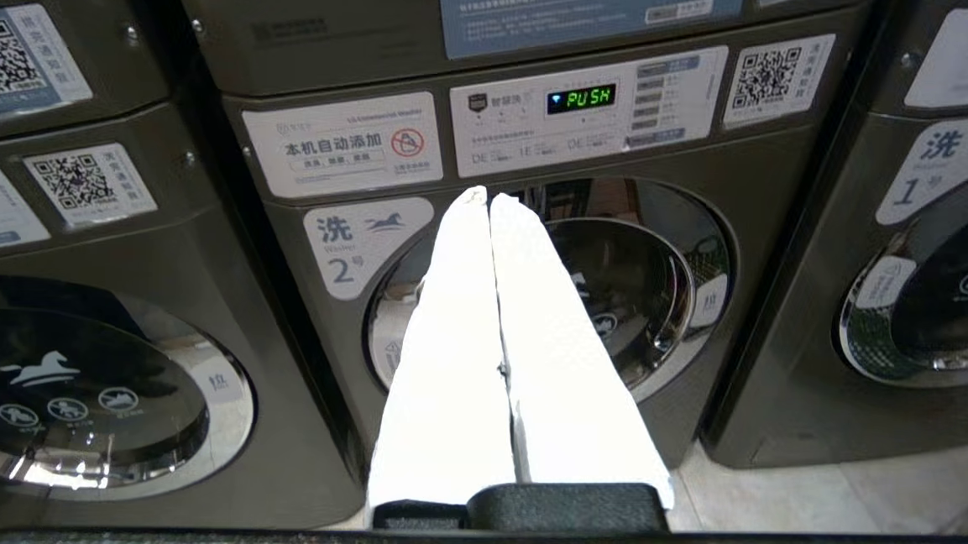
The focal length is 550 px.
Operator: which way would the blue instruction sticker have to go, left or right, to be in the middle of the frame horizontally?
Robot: Right
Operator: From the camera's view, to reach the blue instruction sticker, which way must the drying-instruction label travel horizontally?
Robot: Left
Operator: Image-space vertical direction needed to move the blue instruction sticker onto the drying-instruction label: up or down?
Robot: Down
